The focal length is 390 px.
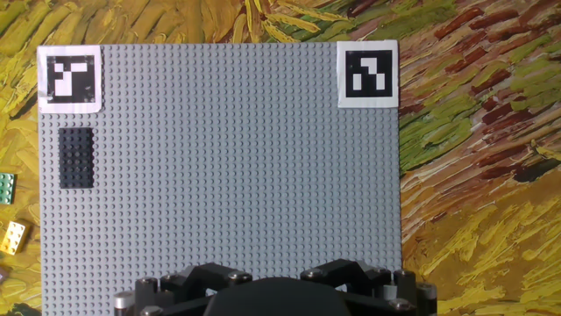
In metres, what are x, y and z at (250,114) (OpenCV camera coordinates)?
(-0.035, -0.043, 0.423)

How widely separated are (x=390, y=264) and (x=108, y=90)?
35.1 cm

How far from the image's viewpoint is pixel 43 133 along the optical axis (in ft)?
1.370

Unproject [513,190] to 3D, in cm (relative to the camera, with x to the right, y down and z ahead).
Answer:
(24.6, 3.9, 42.6)

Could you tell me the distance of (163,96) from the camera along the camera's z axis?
1.380ft

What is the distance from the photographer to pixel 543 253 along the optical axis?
1.396 feet

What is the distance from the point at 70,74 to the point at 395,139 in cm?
35.0

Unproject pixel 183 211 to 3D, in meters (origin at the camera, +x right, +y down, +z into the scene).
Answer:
(-0.106, 0.060, 0.420)

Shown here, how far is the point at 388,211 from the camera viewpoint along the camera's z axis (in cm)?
42.3

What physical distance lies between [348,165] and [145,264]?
23.8cm

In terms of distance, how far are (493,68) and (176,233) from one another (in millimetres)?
381

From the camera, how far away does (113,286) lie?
0.418m

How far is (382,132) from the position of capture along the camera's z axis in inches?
16.66

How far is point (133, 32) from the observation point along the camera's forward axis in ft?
1.381

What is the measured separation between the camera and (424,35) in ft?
1.396

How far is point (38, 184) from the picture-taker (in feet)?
1.373

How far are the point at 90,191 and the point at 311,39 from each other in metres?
0.283

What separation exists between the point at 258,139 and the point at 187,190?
0.305 feet
